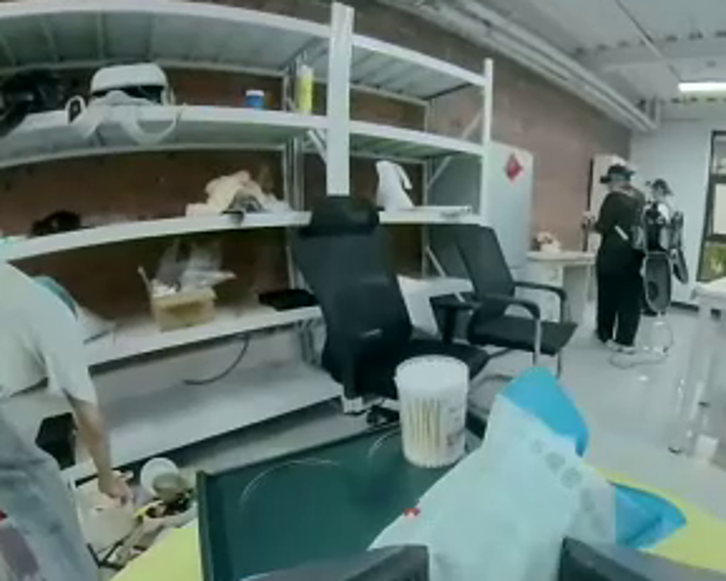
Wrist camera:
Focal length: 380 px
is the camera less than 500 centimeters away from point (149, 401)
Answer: yes
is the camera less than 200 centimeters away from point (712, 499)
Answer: yes
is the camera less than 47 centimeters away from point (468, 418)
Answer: yes
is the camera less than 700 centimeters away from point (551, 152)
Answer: yes
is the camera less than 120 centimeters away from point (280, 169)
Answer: no
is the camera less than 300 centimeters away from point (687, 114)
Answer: no
